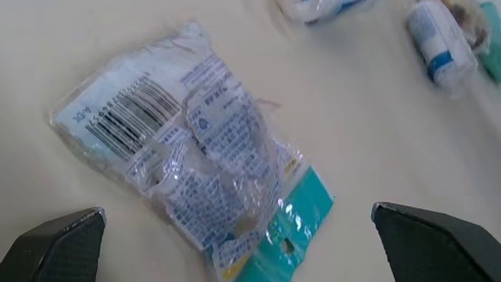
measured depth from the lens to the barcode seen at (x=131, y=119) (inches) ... 4
